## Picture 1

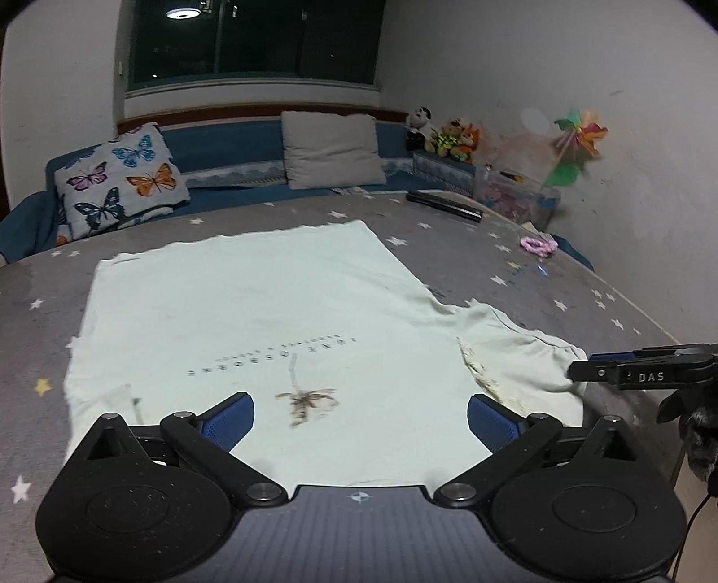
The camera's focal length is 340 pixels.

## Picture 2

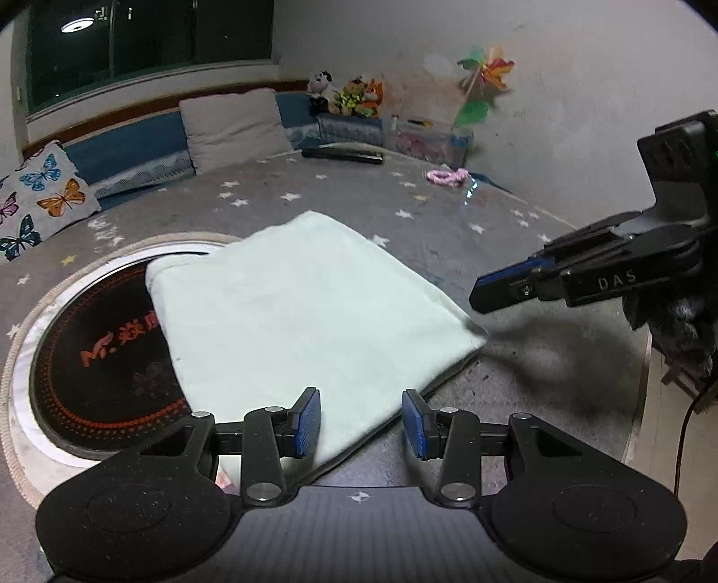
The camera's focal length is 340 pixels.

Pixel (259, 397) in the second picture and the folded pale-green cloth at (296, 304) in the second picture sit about 3 in from each other.
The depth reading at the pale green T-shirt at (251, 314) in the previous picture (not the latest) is 12 in.
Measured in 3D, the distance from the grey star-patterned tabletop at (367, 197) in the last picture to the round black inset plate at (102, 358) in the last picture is 15 in.
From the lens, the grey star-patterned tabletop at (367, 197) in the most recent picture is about 17 in away.
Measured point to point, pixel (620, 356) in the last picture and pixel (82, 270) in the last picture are 22 in apart.
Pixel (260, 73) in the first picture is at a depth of 79 in.
